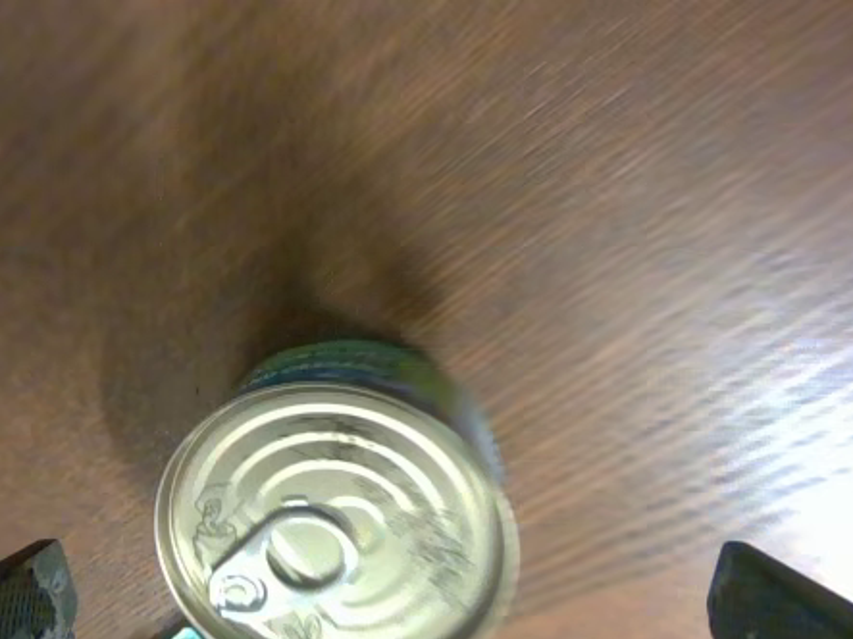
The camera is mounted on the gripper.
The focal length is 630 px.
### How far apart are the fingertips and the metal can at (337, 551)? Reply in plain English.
Right now, the metal can at (337, 551) is 39 millimetres from the gripper tips.

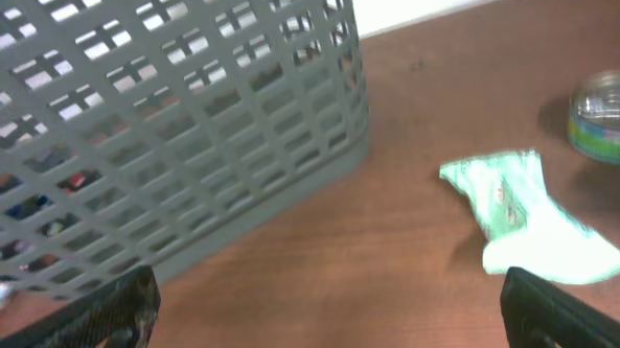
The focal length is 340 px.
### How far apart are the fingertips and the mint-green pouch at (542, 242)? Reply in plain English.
Right now, the mint-green pouch at (542, 242) is 169 millimetres from the gripper tips.

